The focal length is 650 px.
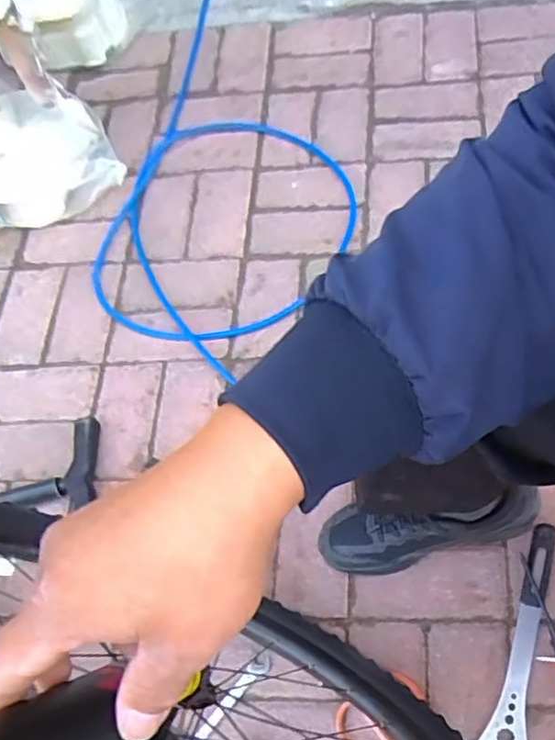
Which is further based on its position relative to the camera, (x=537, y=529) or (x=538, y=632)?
(x=537, y=529)

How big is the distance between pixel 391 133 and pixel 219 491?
43.34 inches

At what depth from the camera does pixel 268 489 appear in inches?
10.15

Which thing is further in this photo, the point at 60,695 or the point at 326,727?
the point at 326,727

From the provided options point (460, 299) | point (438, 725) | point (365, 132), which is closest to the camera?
point (460, 299)

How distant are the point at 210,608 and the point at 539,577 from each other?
0.611 metres

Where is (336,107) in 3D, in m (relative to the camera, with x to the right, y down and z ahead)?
(0.122, -0.450, 1.299)

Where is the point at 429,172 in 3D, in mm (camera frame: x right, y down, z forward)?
(272, -321, 1180)

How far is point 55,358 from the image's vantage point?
109.5cm

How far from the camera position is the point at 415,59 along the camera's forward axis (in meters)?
1.305

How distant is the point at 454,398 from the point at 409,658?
1.878ft

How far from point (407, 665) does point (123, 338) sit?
0.665 m

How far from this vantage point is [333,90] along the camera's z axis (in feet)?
4.377

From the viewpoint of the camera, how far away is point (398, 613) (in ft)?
2.477

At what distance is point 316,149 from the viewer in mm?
1249

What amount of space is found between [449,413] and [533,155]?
0.377ft

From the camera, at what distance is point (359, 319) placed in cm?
27.6

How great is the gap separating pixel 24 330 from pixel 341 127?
0.646 meters

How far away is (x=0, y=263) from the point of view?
4.028 ft

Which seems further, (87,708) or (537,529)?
(537,529)

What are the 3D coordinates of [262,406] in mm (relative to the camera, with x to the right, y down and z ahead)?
(-4, 18, 269)

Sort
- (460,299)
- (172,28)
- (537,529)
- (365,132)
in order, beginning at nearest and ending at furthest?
1. (460,299)
2. (537,529)
3. (365,132)
4. (172,28)

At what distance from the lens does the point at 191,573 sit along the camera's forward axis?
247mm
